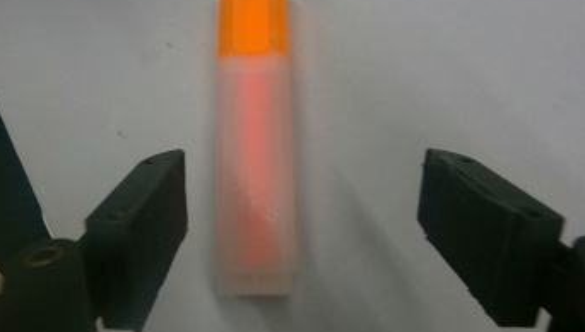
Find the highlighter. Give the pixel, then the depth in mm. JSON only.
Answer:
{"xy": [257, 142], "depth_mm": 124}

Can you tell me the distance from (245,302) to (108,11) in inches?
5.20

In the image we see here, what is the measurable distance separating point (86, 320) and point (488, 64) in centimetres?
15.2

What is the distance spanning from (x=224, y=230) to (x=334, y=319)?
0.148 feet

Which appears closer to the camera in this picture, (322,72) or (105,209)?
(105,209)

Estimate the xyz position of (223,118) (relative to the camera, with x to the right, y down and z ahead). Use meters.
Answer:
(-0.025, -0.017, 0.130)

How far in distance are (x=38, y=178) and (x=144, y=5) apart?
83 millimetres

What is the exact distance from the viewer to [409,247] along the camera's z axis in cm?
12.7

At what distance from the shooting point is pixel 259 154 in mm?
123

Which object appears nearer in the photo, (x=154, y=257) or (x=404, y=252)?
(x=154, y=257)

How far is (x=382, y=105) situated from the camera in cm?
14.0

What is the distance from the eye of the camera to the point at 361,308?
0.400ft

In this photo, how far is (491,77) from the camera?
0.467ft

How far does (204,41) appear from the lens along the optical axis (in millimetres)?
148

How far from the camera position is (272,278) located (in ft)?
0.392

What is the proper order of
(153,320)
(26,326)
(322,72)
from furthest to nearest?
(322,72), (153,320), (26,326)

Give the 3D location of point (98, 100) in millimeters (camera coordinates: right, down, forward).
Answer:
(-77, -26, 143)

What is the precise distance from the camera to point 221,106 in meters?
0.132
